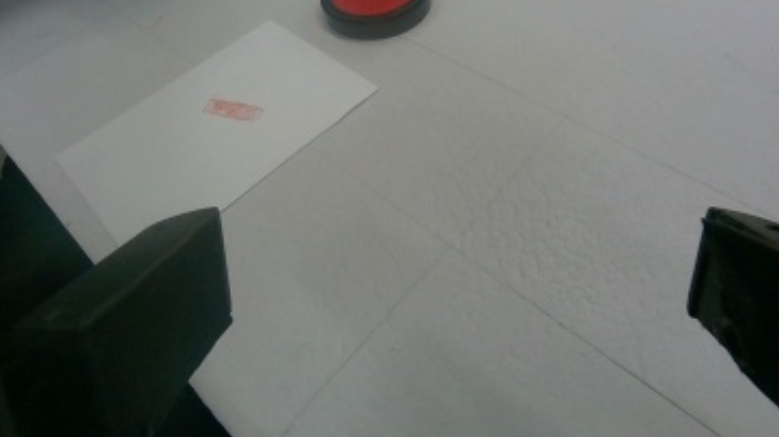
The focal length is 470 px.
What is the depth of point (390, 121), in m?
0.243
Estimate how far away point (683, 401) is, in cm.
15.8
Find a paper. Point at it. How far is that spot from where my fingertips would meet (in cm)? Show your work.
Where the fingertips would meet: at (451, 222), depth ≈ 11.2 cm
Paper: at (173, 160), depth ≈ 24.4 cm
Forward = object depth - fingertip depth = 24.4 - 11.2 = 13.2 cm
Right of the fingertips ≈ -13.5 cm
Down from the fingertips ≈ -2.5 cm
Distance = √(forward² + right² + down²) = √(13.2² + (-13.5)² + (-2.5)²) = 19.0 cm
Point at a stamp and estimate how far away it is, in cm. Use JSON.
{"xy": [227, 108], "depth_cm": 26.1}
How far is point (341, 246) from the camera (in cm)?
20.5
